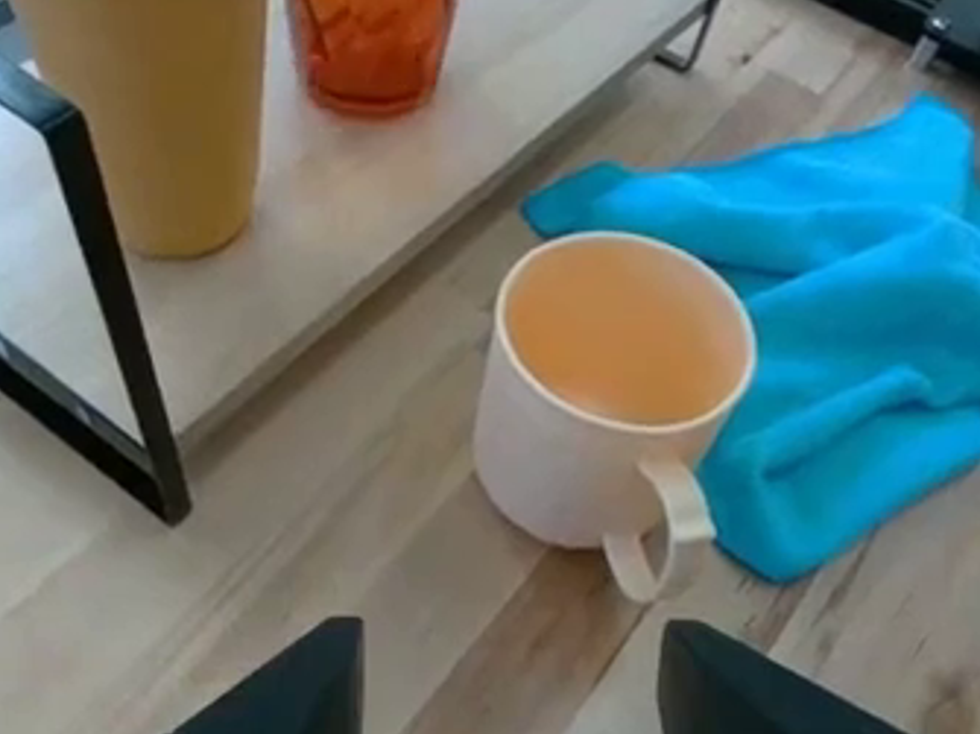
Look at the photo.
How far ahead of your fingertips is the mug seen at [612, 381], counting only the way the gripper faces, in centimeters?
Approximately 27.3cm.
How far should the hand move laterally to line up with the mug seen at [612, 381], in centimeters?
Right: 5.6cm.
